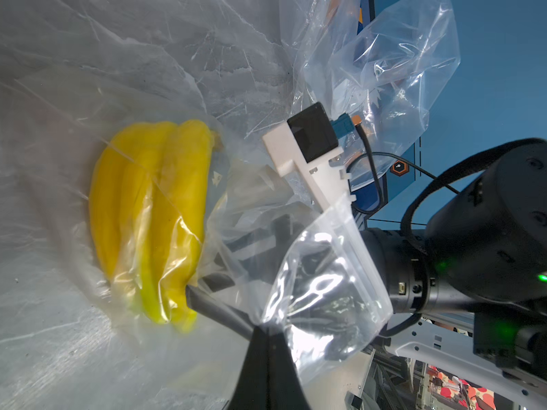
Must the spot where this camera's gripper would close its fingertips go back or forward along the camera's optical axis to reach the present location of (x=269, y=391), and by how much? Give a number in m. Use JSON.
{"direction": "back", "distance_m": 0.032}

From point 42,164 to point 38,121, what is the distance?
28 millimetres

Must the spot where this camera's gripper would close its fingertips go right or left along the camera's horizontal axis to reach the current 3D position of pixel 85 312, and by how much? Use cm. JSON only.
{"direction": "left", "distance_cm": 15.3}

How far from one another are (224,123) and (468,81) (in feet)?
1.582

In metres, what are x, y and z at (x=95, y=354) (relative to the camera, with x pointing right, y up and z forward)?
(-0.152, -0.119, 0.195)

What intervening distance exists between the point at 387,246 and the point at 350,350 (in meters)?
0.071

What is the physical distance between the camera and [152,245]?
0.143 meters

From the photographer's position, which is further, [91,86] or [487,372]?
[487,372]

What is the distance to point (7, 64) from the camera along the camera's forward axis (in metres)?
0.145

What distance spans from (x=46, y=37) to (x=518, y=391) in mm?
561

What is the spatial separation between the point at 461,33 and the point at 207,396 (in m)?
0.685

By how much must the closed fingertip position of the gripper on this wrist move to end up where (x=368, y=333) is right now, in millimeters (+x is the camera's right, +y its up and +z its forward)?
(56, -20, 37)

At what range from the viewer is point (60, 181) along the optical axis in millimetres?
169

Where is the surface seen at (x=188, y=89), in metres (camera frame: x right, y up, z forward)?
(-0.091, 0.117, 0.244)

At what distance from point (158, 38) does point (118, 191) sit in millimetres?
156

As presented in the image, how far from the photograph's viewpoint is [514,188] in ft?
0.337

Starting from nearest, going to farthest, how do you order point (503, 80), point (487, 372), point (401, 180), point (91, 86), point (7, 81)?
1. point (7, 81)
2. point (91, 86)
3. point (487, 372)
4. point (503, 80)
5. point (401, 180)

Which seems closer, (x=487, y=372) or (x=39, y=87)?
(x=39, y=87)

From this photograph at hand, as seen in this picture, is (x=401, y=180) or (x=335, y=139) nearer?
(x=335, y=139)

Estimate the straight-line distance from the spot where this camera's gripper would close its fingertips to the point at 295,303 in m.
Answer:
0.020

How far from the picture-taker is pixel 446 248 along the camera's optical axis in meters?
0.131

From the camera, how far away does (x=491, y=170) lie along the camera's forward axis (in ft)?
0.360

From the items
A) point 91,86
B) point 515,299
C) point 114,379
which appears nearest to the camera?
point 515,299

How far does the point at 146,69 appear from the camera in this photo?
0.209 metres

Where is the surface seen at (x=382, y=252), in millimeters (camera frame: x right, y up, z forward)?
(76, -31, 162)

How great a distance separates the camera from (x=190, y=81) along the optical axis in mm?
245

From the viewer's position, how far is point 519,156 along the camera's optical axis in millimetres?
110
